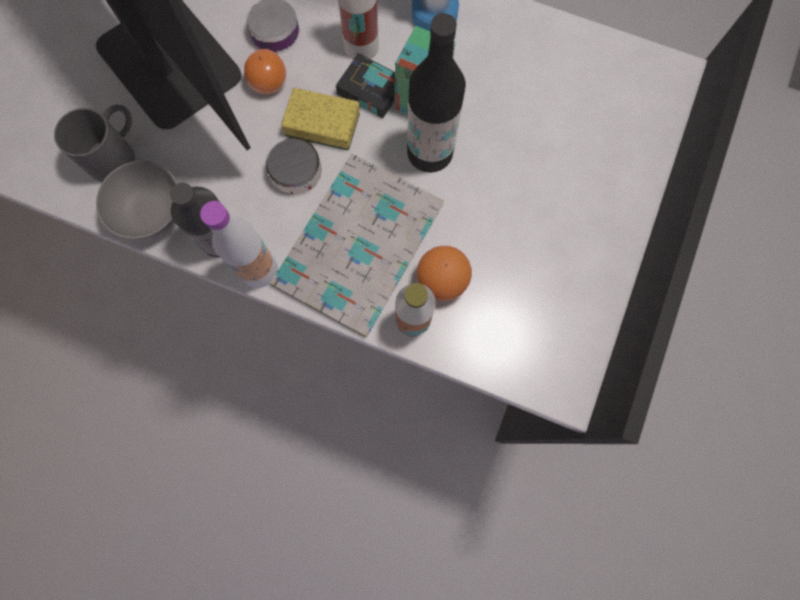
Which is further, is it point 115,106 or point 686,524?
point 686,524

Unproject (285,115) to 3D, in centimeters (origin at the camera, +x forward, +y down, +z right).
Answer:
(94.0, -29.4, -18.2)

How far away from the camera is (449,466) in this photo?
1638mm

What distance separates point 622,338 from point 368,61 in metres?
0.597

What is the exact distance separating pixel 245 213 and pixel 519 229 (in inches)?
17.14

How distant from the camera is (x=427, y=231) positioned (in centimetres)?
93.0

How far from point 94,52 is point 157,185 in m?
0.285

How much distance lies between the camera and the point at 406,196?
3.051 feet

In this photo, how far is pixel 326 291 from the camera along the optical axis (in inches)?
35.17

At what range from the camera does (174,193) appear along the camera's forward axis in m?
0.764

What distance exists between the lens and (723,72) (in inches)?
34.80

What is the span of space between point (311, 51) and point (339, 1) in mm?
138

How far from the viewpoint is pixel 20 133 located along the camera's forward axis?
0.971 meters

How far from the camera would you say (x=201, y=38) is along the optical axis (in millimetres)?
1002

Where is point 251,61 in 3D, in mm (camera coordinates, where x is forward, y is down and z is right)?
(935, -378, -235)

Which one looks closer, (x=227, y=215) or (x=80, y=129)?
(x=227, y=215)

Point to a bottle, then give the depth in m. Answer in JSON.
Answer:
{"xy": [414, 309], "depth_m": 0.765}

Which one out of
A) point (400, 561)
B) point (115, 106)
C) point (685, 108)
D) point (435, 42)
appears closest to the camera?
point (435, 42)

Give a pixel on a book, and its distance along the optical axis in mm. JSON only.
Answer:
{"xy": [358, 244], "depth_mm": 911}
